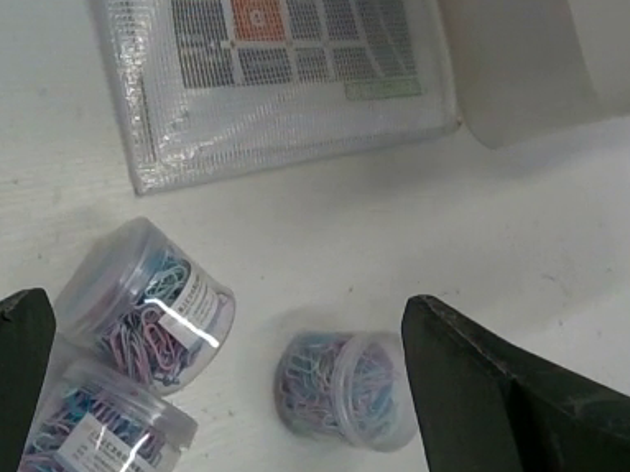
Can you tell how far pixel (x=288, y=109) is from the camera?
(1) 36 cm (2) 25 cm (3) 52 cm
1
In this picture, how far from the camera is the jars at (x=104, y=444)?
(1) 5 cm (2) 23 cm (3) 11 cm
2
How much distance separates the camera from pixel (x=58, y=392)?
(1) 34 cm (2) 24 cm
2
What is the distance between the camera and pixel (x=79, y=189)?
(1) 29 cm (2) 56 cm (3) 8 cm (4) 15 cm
1
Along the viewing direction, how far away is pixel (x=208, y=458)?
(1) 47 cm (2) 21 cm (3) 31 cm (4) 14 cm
3
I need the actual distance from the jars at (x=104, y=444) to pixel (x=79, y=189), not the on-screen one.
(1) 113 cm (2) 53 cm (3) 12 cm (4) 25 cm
3
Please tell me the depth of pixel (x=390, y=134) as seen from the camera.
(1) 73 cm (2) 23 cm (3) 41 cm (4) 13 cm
3
